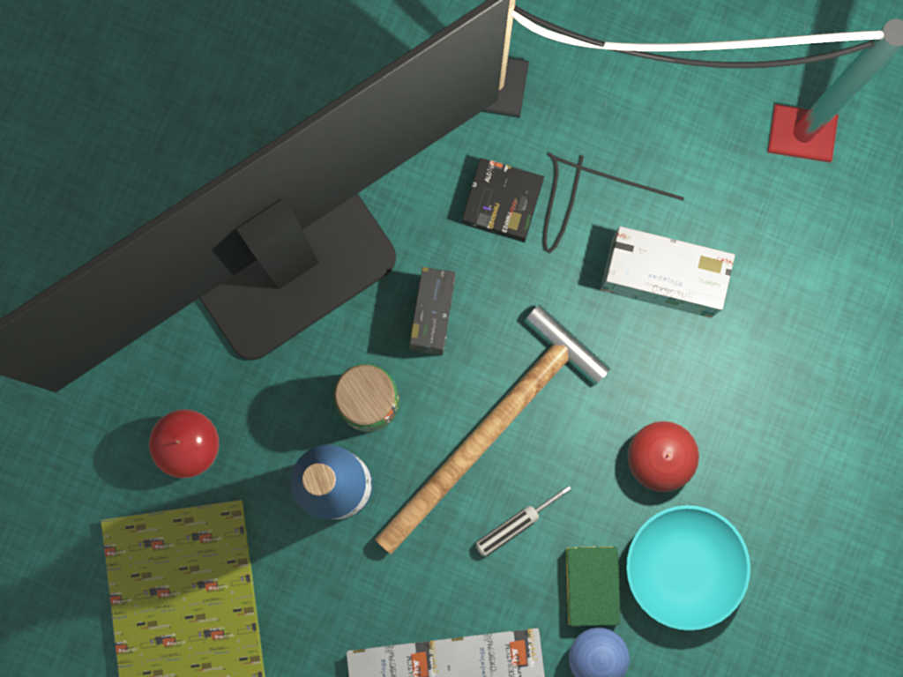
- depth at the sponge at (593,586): 1.77 m
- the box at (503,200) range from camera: 1.81 m
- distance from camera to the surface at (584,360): 1.80 m
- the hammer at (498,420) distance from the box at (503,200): 0.25 m
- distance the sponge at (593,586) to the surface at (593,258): 0.38 m
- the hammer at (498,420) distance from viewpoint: 1.79 m
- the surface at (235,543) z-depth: 1.79 m
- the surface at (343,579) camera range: 1.79 m
